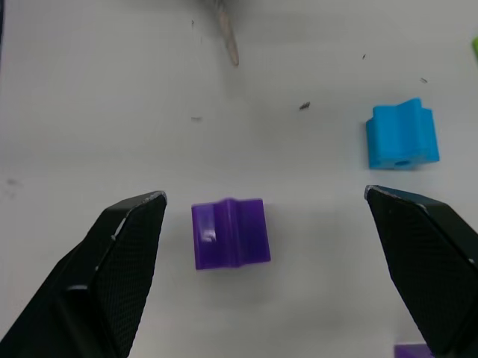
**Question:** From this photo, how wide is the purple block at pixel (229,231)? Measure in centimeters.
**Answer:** 3.0 cm.

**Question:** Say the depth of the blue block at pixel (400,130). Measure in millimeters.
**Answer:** 158 mm.

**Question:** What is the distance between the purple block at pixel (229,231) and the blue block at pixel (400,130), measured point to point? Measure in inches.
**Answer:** 4.3 in.

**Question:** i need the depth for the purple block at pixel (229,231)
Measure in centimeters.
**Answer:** 11.9 cm.

